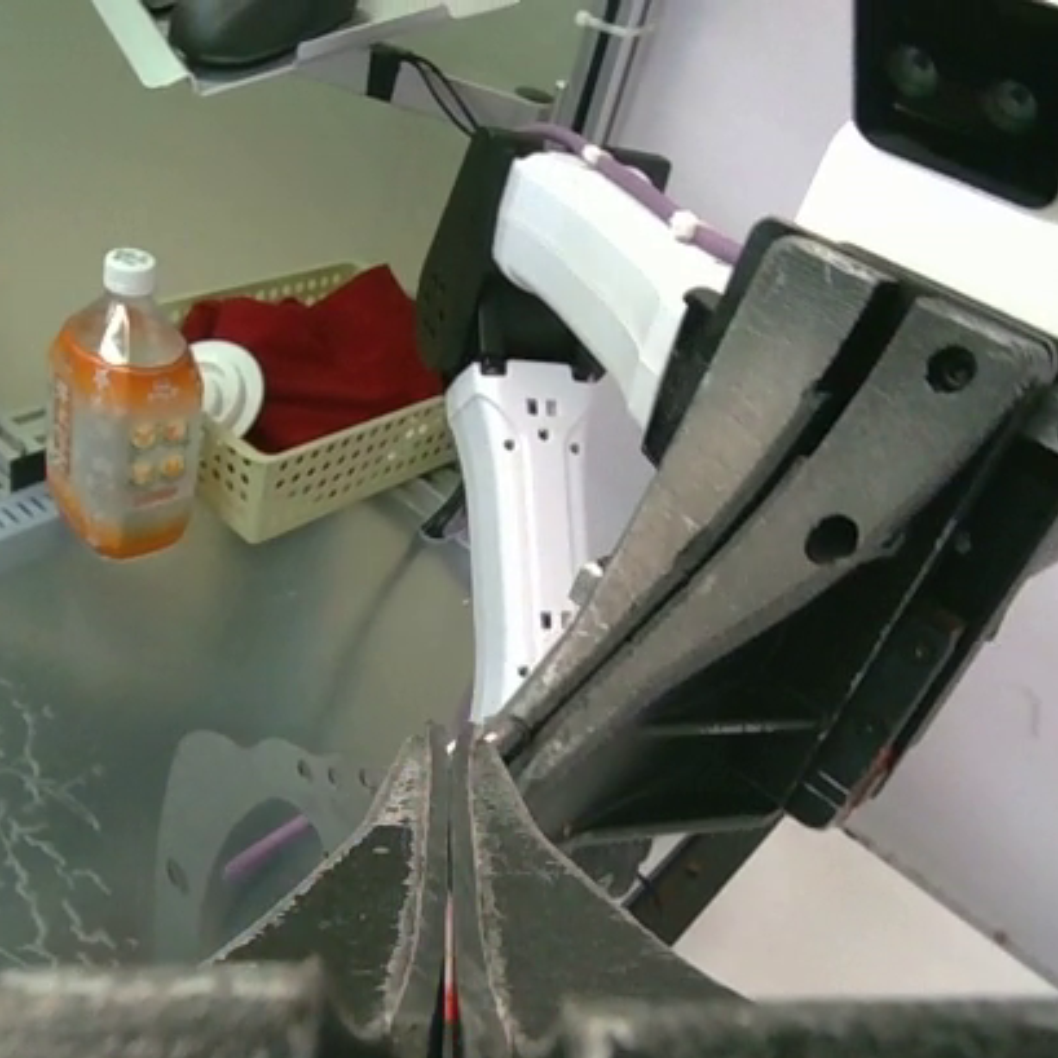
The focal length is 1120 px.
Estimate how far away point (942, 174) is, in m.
0.199
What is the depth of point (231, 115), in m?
1.206
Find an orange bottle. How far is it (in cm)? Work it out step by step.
Position in the image: (120, 360)
Edge pixels: (122, 557), (130, 250)
Span in the image = √((130 − 122)² + (557 − 250)²) = 307 px
Physical span ≈ 19.9 cm
Distance from the camera = focal length × physical span ÷ span in the image = 1120 × 19.9 ÷ 307 = 72.6 cm
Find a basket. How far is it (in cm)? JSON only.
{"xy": [265, 490], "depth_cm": 77.3}
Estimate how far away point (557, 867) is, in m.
0.097
